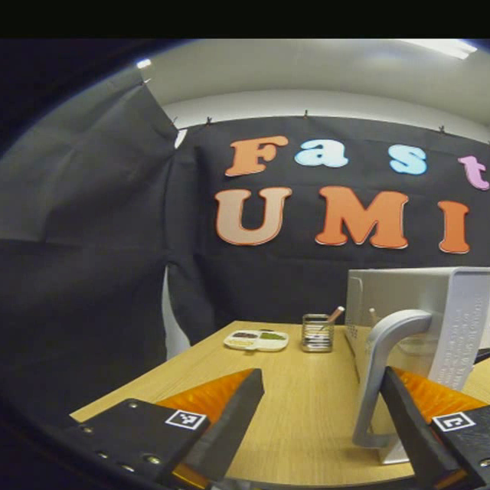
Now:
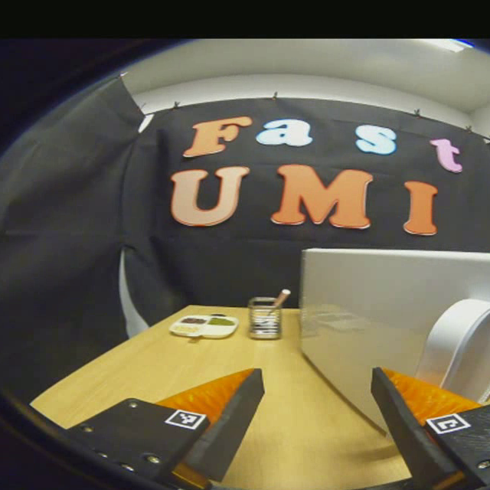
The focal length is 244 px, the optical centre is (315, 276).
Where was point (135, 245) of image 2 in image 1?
[179, 261]
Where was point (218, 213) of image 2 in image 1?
[263, 233]
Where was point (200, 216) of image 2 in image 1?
[245, 235]
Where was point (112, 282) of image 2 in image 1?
[155, 296]
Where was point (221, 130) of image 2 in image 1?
[259, 149]
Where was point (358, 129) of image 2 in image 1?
[390, 149]
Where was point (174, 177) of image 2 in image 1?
[218, 196]
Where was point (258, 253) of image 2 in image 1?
[302, 271]
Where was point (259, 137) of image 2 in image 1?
[297, 157]
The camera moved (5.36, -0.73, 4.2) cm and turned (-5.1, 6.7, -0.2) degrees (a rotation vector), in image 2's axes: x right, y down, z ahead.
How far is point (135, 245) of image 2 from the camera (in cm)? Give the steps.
Match in image 1: (179, 261)
Lens distortion: too large to triangulate
Depth by eye ≈ 82.3 cm
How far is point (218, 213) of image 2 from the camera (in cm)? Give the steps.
Match in image 1: (263, 233)
Lens distortion: too large to triangulate
Depth by eye ≈ 84.5 cm
